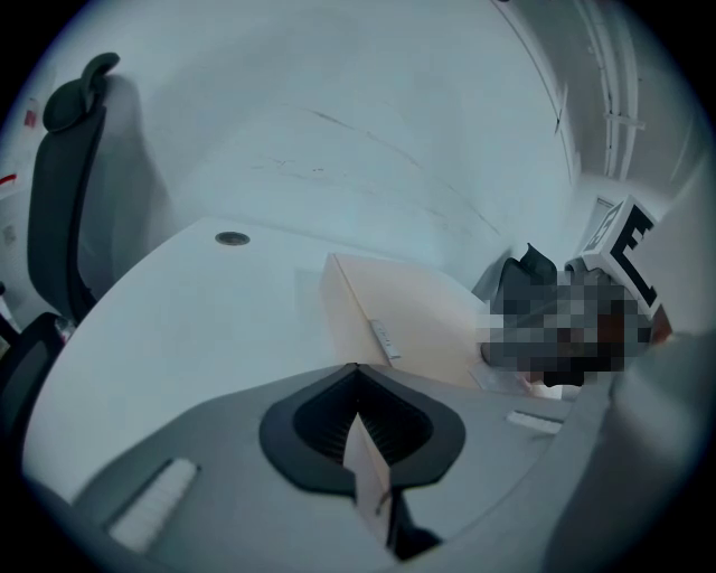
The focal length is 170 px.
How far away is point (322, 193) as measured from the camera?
409mm

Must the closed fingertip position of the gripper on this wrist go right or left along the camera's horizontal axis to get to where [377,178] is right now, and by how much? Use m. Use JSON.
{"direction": "right", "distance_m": 0.052}

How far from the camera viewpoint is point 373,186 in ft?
1.444

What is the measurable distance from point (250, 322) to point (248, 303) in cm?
3.1

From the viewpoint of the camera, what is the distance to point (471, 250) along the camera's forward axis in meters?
0.734

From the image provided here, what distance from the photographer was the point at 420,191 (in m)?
0.492

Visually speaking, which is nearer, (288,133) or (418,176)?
(288,133)

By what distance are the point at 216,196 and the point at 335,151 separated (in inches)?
12.39

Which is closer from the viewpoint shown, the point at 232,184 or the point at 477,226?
the point at 232,184

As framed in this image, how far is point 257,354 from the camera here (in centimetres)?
14.1

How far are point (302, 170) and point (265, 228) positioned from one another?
0.172m

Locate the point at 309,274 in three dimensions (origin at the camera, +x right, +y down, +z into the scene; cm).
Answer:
(-8.4, -1.3, 29.2)

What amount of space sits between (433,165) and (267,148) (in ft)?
1.580

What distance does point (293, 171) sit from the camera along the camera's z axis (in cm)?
35.6

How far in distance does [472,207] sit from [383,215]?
43.2cm

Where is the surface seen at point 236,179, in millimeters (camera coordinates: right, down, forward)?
(-286, -245, 316)

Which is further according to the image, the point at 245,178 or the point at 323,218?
the point at 323,218

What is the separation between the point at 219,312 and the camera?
0.154 m

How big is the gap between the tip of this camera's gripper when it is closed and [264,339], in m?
0.114

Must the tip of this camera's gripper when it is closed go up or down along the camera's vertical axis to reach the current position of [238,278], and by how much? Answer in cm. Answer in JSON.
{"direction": "up", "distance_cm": 5.9}

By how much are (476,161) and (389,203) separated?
0.416m

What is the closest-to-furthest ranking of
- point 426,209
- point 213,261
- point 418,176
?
point 213,261 < point 418,176 < point 426,209

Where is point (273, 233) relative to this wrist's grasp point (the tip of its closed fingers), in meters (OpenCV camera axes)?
(-0.212, -0.173, 0.272)

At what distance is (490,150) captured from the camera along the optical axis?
46.8cm

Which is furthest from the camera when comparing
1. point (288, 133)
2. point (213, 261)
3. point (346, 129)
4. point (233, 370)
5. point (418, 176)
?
point (418, 176)

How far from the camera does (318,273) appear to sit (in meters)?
0.309

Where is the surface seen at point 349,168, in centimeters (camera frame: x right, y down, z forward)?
(-1.8, -29.9, 39.4)
